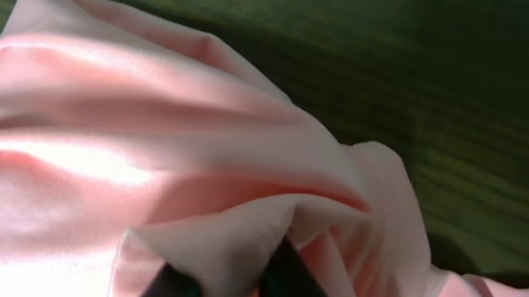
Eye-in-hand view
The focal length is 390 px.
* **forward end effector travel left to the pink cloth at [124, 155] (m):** 0.038
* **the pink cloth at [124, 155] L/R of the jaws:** left
